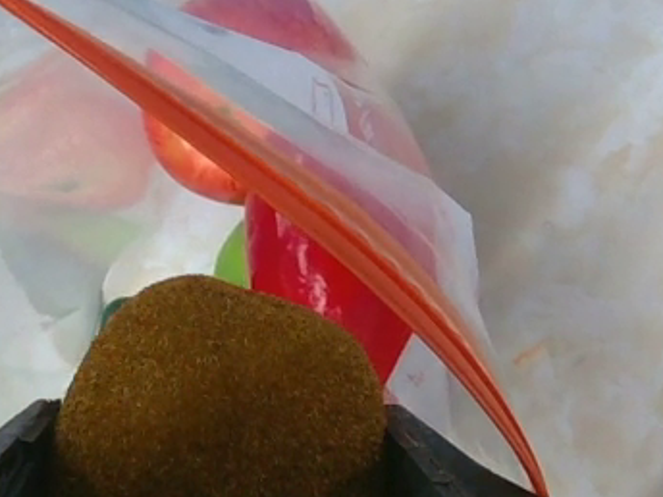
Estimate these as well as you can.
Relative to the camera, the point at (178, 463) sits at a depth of 11.2 centimetres.
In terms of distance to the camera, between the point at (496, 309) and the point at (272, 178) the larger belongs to the point at (496, 309).
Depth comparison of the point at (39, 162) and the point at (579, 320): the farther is the point at (39, 162).
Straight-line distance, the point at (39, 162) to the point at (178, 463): 34.8 centimetres.
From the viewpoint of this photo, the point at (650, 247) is 32.1 centimetres away.
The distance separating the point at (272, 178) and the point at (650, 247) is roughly 24.2 centimetres.
